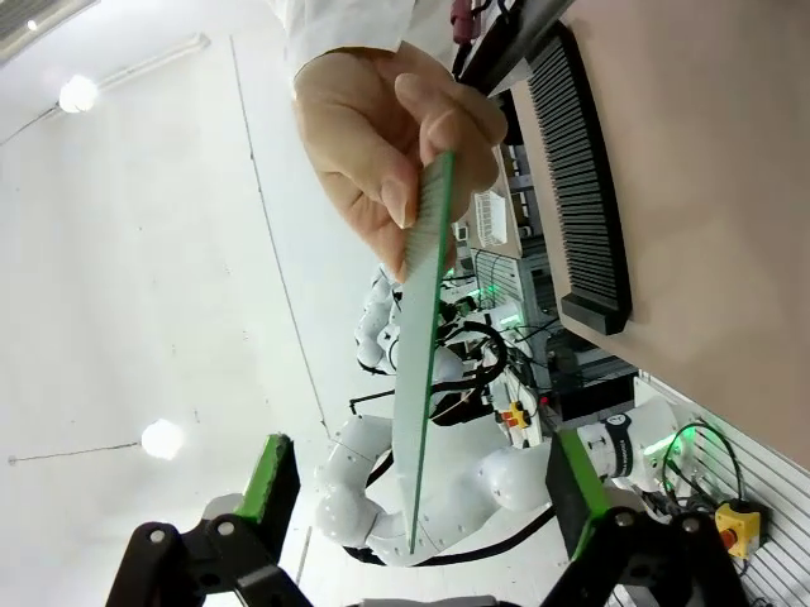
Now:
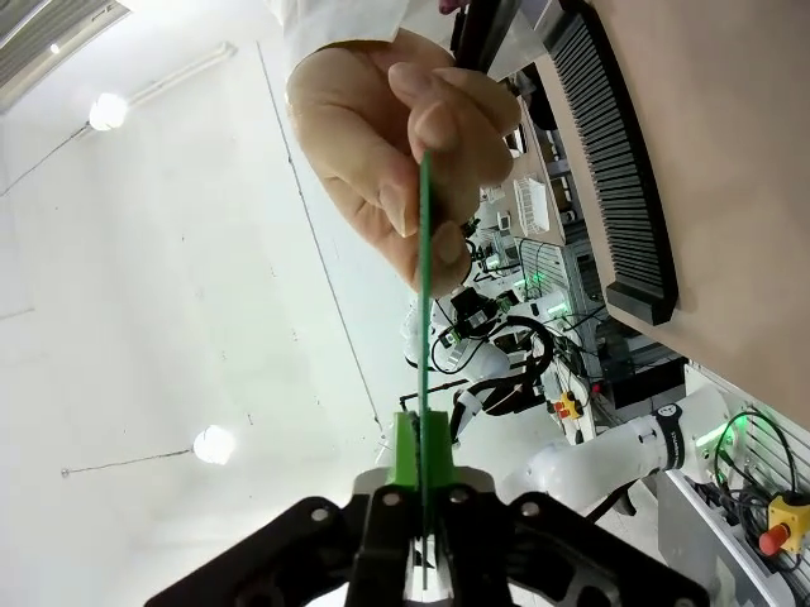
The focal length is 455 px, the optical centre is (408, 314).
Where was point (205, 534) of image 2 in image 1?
hidden
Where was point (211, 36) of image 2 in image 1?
[187, 26]
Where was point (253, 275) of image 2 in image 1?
[208, 270]
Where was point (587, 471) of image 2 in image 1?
[537, 473]
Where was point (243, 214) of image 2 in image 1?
[202, 208]
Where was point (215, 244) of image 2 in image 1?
[172, 237]
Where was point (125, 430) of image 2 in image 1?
[73, 421]
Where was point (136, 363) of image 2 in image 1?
[86, 353]
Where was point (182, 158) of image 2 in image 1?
[146, 148]
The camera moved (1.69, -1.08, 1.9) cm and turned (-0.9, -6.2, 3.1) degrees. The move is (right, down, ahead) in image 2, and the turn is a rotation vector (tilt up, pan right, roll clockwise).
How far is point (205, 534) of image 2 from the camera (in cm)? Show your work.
Same point in image 1: hidden, so can't triangulate
Estimated depth ≈ 482.6 cm
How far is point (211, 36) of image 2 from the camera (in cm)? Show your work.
Same point in image 1: (187, 26)
Lens distortion: too large to triangulate
Estimated depth ≈ 442.4 cm
